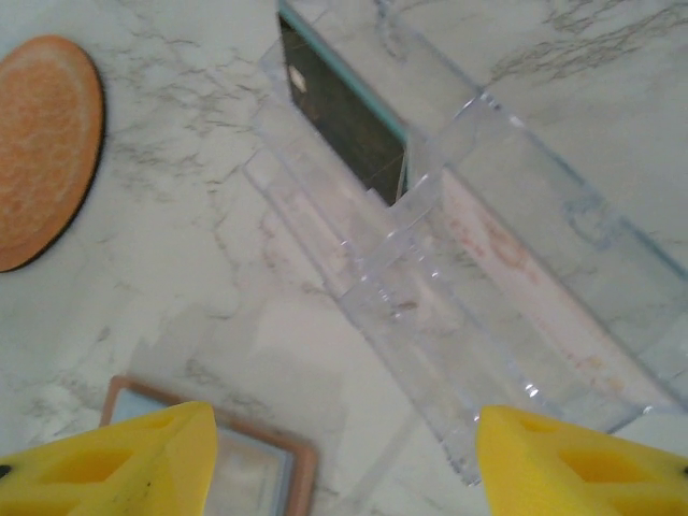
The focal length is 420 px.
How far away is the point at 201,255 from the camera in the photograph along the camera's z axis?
0.284 m

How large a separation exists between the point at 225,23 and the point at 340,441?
0.976 feet

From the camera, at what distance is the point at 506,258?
0.136m

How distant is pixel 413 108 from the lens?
0.242 metres

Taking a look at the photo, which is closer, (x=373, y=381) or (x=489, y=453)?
(x=489, y=453)

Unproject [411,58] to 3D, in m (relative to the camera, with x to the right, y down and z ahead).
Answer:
(0.040, -0.120, 0.248)

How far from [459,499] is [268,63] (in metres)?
0.285

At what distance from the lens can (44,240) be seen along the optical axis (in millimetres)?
340

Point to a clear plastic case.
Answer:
[430, 290]

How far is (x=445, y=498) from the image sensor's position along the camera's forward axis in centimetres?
20.4

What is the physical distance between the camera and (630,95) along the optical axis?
0.660 feet

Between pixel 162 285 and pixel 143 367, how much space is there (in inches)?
2.25

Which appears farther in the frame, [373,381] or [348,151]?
[373,381]

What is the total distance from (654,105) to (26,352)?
1.473 feet

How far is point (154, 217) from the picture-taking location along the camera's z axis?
306mm

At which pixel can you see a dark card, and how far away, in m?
[339, 118], 0.170 m

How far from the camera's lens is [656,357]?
0.595ft

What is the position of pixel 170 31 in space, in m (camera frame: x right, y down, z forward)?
(-0.137, -0.181, 0.331)

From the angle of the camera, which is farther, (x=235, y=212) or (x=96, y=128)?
(x=96, y=128)
